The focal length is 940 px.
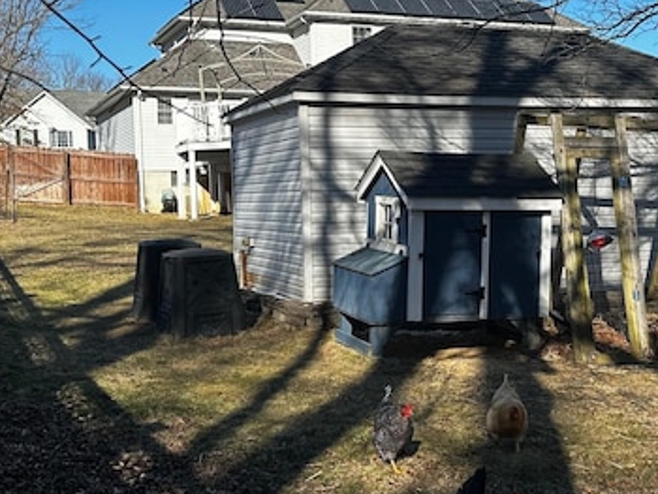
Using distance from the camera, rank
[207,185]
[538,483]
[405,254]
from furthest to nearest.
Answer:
[207,185], [405,254], [538,483]

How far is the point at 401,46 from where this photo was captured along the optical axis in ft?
46.6

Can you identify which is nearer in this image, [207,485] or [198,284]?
[207,485]

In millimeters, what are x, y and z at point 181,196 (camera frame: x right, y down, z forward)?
(-4792, -1657, 31433)

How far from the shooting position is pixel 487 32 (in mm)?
14248

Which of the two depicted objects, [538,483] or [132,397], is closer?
[538,483]

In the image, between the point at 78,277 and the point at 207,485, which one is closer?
the point at 207,485

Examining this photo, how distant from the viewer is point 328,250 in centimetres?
1250

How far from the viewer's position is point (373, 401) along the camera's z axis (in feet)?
29.7

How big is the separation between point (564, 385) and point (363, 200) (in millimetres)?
3948

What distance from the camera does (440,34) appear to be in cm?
1516

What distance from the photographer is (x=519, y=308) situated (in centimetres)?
1092

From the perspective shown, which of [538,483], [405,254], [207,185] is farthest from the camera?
[207,185]

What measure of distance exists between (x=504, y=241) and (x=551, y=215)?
665 millimetres

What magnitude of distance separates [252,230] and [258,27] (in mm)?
20370

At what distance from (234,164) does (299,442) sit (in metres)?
9.37

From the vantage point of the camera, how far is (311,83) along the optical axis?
40.3ft

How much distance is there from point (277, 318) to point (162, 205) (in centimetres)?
2151

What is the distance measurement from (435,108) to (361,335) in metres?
3.27

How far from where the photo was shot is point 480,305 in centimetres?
1081

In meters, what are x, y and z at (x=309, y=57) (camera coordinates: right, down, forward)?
(-0.63, -6.35, 31.71)

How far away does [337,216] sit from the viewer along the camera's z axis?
12.5m

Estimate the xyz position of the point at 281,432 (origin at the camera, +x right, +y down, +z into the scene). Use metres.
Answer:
(-0.40, 1.58, 8.01)
